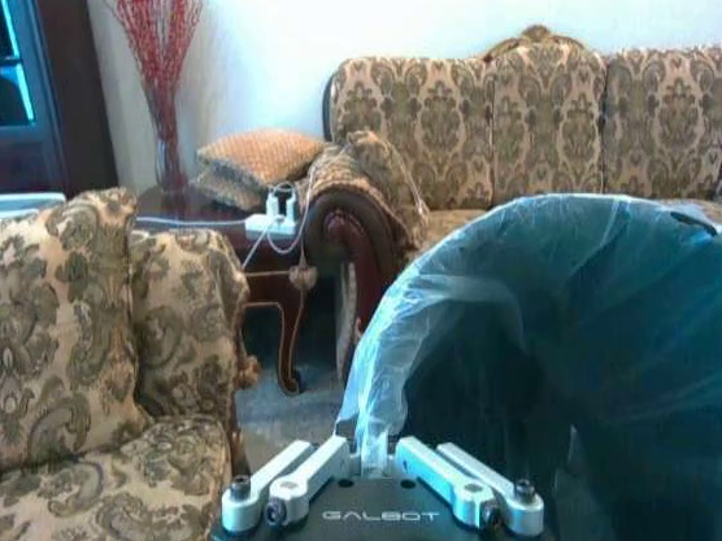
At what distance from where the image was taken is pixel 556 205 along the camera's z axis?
0.693 ft

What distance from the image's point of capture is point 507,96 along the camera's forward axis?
6.347 ft

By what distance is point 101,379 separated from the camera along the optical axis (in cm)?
75.1

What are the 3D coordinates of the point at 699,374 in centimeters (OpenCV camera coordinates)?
(17.4, 4.0, 21.9)

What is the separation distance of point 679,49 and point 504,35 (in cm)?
76.6

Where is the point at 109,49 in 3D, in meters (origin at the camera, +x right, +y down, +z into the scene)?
(-1.228, -0.808, 2.024)

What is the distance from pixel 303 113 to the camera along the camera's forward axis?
2146 millimetres

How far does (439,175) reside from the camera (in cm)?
190.4

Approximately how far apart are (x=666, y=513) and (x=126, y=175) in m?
2.425

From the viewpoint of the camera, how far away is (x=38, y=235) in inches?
30.86

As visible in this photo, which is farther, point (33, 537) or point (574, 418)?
point (33, 537)

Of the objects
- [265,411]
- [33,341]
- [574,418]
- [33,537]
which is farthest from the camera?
[265,411]

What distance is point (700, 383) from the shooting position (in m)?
0.220

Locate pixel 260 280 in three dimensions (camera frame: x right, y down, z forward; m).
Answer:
(-0.352, 0.026, 1.457)

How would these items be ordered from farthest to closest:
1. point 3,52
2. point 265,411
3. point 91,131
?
point 91,131 > point 3,52 > point 265,411

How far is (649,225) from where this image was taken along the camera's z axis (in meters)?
0.210

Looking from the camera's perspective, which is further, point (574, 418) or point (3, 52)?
point (3, 52)

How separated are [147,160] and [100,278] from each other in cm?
155.5

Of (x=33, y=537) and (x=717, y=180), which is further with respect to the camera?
(x=717, y=180)

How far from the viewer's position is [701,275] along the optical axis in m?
0.209

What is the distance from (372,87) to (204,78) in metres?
0.857

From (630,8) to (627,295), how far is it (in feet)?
8.107

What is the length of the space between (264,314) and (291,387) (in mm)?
226
